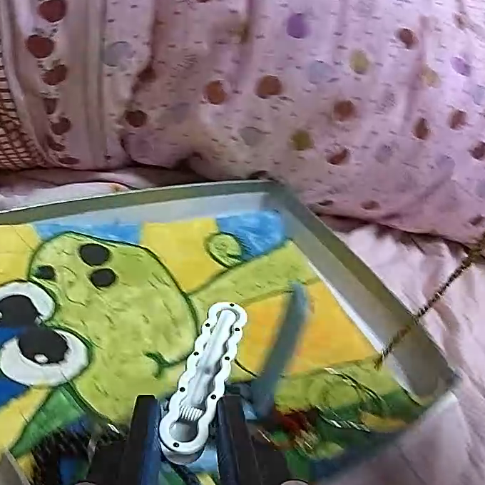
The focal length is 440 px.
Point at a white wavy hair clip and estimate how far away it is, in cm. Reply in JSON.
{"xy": [209, 364], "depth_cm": 13.3}
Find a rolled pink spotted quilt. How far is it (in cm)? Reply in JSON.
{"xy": [266, 15], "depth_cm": 26.0}
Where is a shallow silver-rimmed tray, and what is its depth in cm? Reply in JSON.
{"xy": [366, 272], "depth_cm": 32.7}
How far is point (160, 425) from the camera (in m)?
0.116
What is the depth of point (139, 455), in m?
0.091
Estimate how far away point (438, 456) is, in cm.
24.7
